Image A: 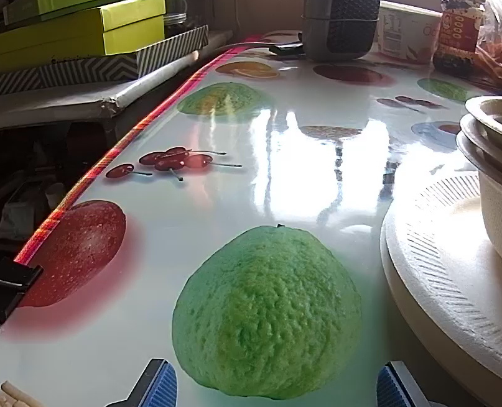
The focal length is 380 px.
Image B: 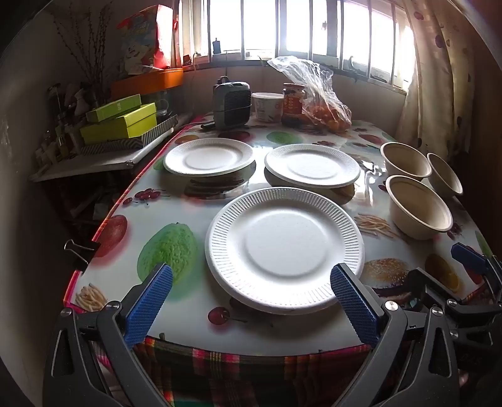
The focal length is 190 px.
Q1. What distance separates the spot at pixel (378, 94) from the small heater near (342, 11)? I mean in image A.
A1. 14.4 centimetres

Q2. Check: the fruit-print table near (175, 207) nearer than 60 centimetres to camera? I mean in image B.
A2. Yes

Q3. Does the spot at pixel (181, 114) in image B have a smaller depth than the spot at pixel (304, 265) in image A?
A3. No

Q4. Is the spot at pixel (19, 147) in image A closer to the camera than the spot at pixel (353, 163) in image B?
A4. No

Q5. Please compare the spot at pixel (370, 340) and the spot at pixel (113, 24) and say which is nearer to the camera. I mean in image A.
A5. The spot at pixel (370, 340)

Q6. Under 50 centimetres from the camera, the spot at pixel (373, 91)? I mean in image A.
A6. Yes

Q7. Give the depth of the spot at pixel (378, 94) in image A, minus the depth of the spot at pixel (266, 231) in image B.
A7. 14.1 centimetres

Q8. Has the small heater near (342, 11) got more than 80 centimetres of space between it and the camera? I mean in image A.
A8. No

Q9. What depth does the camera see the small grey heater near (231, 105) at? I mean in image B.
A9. 45.0 centimetres

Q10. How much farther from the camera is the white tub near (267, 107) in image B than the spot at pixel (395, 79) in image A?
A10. 11.4 centimetres

